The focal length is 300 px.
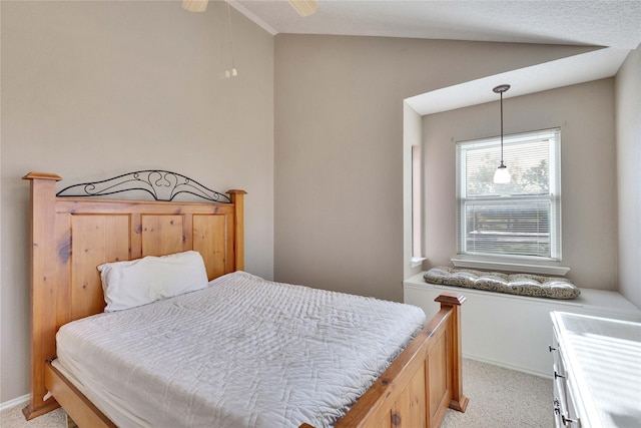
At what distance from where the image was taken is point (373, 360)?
133cm

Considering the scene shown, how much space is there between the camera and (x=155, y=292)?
221 centimetres

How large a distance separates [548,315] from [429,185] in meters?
1.66

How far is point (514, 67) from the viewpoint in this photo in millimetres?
2416

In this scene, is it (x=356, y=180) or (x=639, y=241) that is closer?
(x=639, y=241)

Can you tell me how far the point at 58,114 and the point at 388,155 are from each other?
272cm

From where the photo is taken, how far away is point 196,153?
2.99 m

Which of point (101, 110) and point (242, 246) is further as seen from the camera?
point (242, 246)

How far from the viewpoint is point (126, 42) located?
2494mm

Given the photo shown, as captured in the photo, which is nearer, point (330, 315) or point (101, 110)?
point (330, 315)

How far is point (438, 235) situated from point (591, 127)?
1.63 meters

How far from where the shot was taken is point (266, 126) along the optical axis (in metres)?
3.77

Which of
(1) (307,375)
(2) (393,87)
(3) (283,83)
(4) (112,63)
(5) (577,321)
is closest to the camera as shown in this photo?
(1) (307,375)

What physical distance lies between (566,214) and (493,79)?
139 centimetres

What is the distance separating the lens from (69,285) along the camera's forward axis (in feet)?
6.75

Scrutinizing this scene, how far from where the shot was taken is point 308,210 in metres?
3.55

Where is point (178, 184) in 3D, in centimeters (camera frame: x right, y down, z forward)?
(-135, -28, 284)

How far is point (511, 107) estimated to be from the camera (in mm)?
2957

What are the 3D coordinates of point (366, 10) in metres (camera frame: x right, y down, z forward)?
(0.39, -1.75, 2.57)

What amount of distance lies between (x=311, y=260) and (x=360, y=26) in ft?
8.24

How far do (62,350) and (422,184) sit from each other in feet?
11.2

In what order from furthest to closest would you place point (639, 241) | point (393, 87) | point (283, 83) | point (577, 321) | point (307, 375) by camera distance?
1. point (283, 83)
2. point (393, 87)
3. point (639, 241)
4. point (577, 321)
5. point (307, 375)

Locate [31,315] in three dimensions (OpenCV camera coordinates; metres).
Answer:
(-1.85, 0.65, 1.91)
